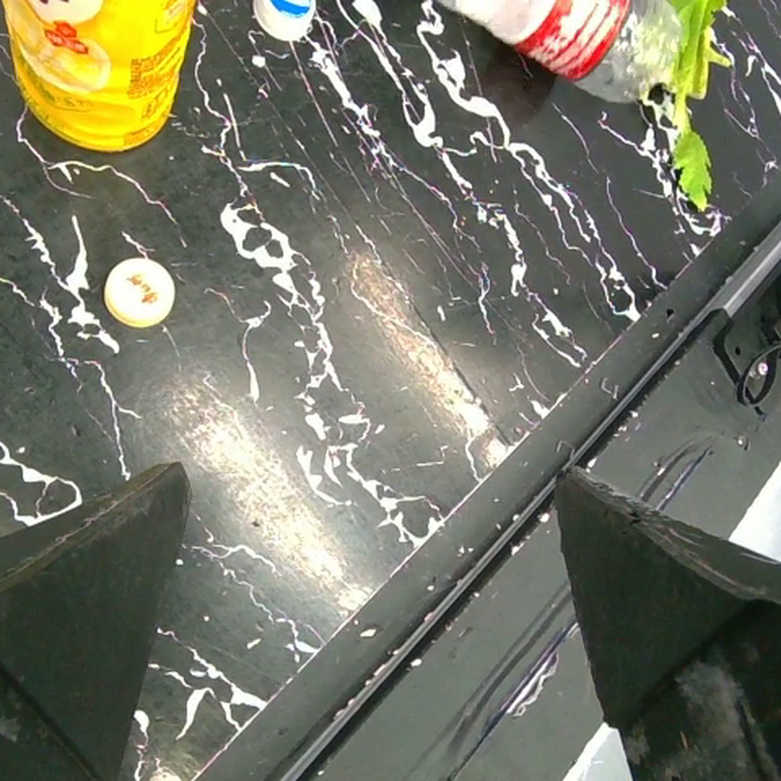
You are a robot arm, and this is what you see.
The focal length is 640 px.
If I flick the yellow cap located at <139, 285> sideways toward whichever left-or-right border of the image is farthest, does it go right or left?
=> right
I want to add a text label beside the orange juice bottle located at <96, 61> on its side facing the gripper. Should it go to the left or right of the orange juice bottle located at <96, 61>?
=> right
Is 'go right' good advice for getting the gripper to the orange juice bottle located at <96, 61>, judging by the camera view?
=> no
